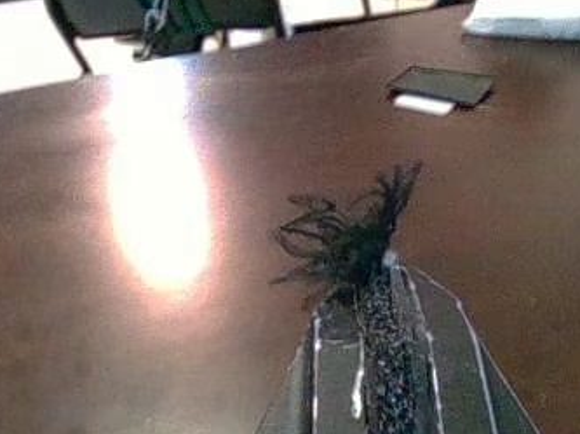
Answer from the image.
Prompt: Depth to point [70, 413], please. Measure in centimetres. Round it. Don't use digits.
Response: thirty-two centimetres

Prompt: Tell me the distance from the viewpoint to point [356, 326]. Measure in centimetres. Round it. Don't use digits.
Response: nine centimetres

Prompt: What's the distance to point [467, 379] from the camera position in centimetres? Round it. Don't use digits.
Response: eight centimetres

Prompt: How much further away from here is point [150, 138] than point [56, 431] in centimetres? Round it. Don't use digits.
Response: twenty-four centimetres

Prompt: the depth at point [413, 344] in centimetres? Round it. Don't use digits.
Response: eight centimetres

Prompt: How far do you reckon point [150, 138] is from point [328, 321] in centimetres? Round it. Don't use digits.
Response: forty-nine centimetres

Prompt: Q: distance between point [56, 431] and point [70, 413] in centimetres? Round it. Don't use digits.
Response: one centimetre

